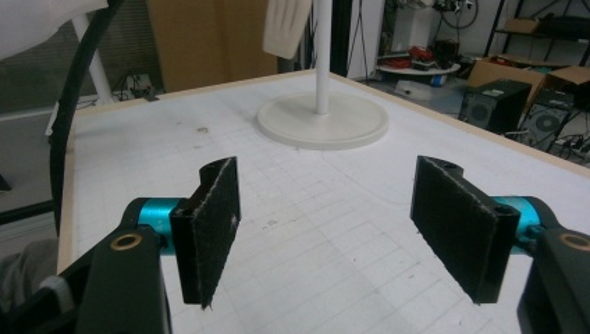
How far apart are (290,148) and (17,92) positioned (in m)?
2.546

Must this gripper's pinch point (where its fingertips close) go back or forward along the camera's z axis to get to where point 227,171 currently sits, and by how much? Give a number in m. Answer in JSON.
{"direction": "back", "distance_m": 0.018}

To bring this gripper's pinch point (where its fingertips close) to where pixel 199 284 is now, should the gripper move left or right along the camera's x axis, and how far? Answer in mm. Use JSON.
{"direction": "left", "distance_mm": 31}

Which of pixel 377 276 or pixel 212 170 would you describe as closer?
pixel 212 170

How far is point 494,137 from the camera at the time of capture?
1.430ft

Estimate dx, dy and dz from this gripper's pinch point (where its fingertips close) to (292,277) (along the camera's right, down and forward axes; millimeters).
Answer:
(-10, 80, 121)

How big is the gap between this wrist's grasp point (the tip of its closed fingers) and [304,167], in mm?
256

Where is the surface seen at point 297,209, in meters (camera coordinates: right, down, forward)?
(0.002, 0.043, 0.303)

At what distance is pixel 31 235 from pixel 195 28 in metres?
1.204

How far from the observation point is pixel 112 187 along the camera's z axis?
33.9cm

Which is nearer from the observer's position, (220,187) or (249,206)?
(220,187)

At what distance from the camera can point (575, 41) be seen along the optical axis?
2226 mm

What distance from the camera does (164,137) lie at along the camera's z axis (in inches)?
17.43

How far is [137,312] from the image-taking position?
0.046 meters

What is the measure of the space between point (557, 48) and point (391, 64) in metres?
1.287

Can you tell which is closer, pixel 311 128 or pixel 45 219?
pixel 311 128

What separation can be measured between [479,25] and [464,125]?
3.003 meters

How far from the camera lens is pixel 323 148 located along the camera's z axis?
404 mm

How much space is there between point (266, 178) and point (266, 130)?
112 mm

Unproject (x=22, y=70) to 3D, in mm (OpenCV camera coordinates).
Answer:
(-1828, -646, 2020)

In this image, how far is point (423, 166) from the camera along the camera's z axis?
9.8 centimetres

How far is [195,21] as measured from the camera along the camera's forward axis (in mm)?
1581

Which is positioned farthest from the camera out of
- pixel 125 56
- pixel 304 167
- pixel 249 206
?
pixel 125 56

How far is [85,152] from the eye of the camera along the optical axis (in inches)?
16.06

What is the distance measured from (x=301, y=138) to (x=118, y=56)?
2.164 metres

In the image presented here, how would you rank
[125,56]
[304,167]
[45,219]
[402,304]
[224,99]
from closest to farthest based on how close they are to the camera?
1. [402,304]
2. [304,167]
3. [224,99]
4. [45,219]
5. [125,56]

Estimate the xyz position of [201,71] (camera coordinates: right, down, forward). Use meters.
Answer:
(-0.530, -0.535, 1.704)
